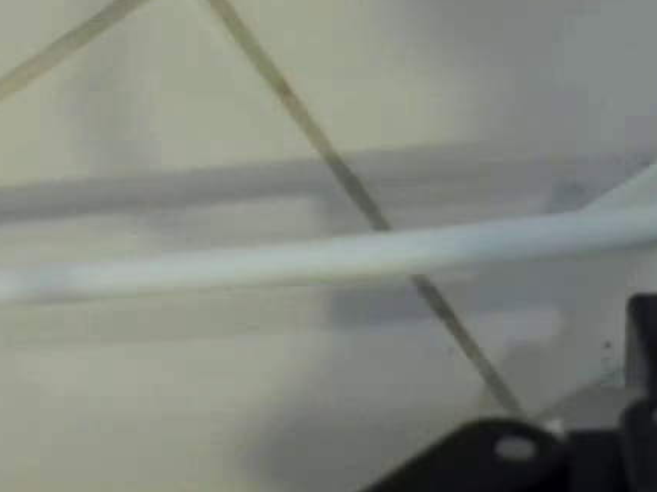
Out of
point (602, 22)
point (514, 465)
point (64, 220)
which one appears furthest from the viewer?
point (64, 220)

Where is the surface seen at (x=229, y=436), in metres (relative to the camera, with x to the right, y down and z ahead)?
(-0.019, 0.039, 0.234)

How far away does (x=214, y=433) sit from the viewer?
23.4cm

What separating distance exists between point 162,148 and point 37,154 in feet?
0.072

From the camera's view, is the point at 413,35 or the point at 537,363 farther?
the point at 537,363

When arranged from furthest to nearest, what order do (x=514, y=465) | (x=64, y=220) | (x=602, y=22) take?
(x=64, y=220)
(x=602, y=22)
(x=514, y=465)

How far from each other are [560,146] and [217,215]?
0.065 metres

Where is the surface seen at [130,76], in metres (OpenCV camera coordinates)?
(-0.034, -0.030, 0.204)

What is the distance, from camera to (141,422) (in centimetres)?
23.4

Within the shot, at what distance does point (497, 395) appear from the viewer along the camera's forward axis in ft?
0.740

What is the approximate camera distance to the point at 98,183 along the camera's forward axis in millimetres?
213

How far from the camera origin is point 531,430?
0.399 ft

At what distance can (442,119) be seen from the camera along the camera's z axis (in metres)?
0.202

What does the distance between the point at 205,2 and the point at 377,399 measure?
0.279 feet

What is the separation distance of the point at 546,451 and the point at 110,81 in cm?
11.8

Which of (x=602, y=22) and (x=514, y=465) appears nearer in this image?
(x=514, y=465)

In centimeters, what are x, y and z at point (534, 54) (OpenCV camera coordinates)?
(3.7, -3.4, 19.6)

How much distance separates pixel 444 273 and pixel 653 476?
10.6cm

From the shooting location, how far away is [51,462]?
0.239 metres

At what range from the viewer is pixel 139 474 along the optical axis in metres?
0.239

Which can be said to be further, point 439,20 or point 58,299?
point 58,299

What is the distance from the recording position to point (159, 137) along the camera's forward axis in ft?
0.684
